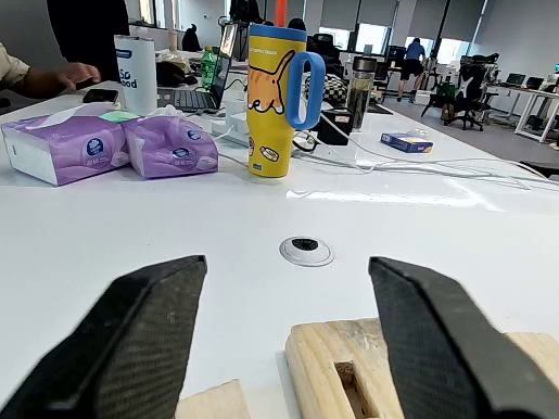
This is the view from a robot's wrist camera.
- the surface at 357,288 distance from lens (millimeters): 297
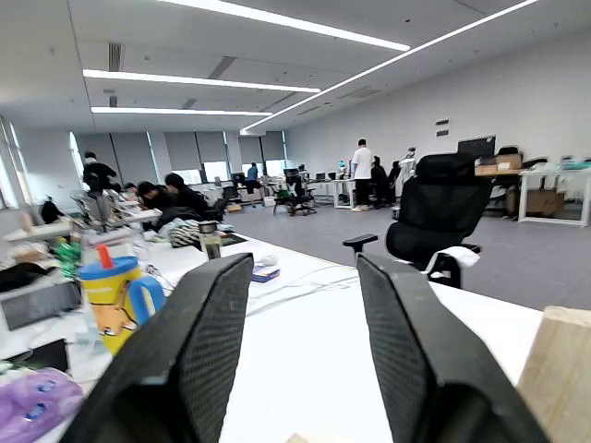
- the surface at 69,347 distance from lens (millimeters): 550
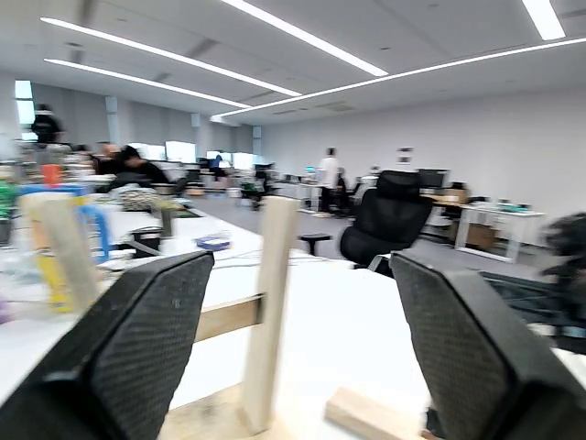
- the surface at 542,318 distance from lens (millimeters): 196
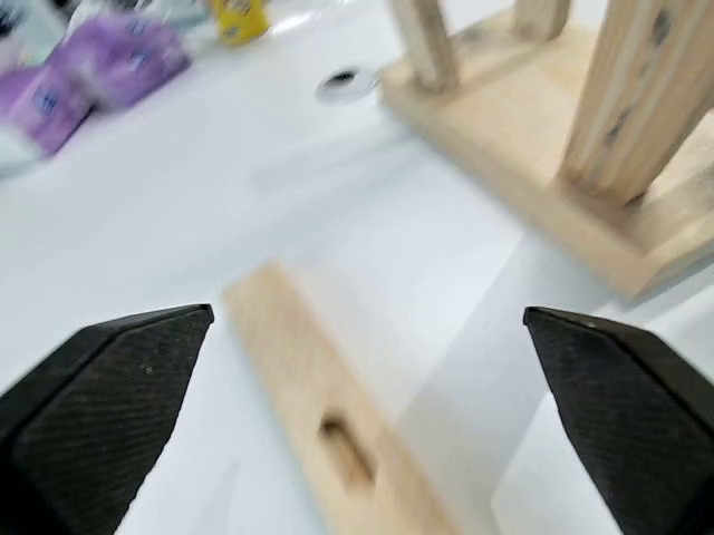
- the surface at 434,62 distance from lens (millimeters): 211
